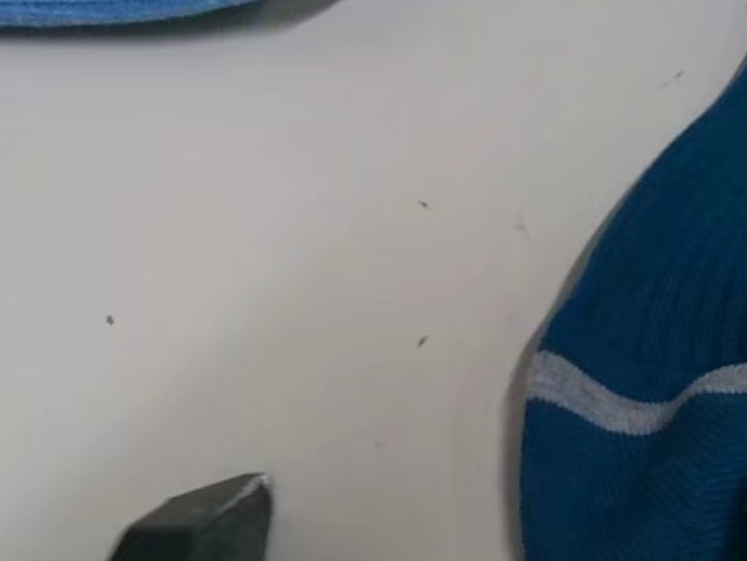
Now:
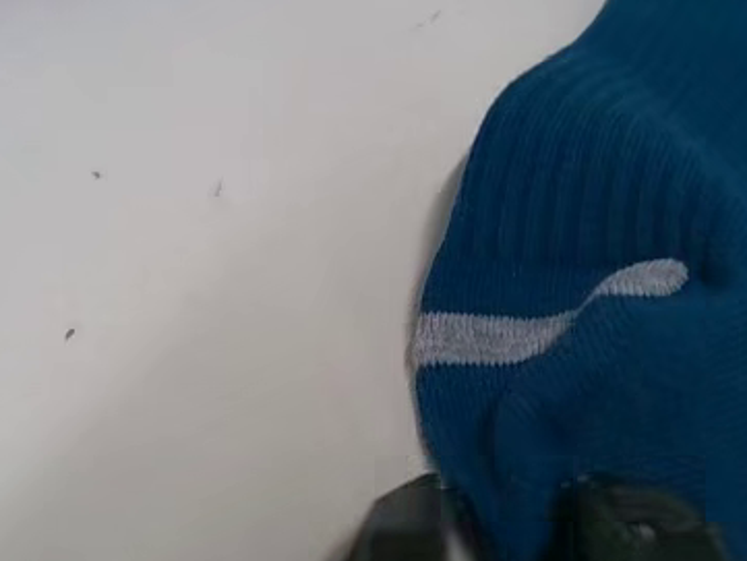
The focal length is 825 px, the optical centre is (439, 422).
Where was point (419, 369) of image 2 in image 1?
moved
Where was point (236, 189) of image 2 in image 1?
[543, 222]
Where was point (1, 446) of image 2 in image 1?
[393, 429]
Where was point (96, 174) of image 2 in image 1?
[423, 204]
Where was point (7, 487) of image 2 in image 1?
[402, 463]
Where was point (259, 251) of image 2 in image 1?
[569, 278]
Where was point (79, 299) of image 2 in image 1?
[434, 310]
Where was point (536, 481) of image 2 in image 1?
moved
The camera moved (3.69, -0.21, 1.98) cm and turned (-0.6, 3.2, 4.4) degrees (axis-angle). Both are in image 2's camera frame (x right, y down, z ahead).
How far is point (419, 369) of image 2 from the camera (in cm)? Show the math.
Same point in image 1: it moved, so can't triangulate
Depth ≈ 10.8 cm
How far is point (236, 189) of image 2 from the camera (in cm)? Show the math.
Same point in image 1: (543, 222)
Lens distortion: small
Corrected for the turn = (543, 222) rotated by (0.6, -3.2, -4.4) degrees = (481, 208)
Parallax in x = 481 − 236 = 245 px
Pixels from centre = 481 − 439 = 42 px
Depth = (focal length × move right − pixels from centre × move ahead) ÷ parallax = (825 × 3.69 − 42 × 1.98) ÷ 245 = (3044.25 − 83.16) ÷ 245 = 2961.09 ÷ 245 = 12.1 cm
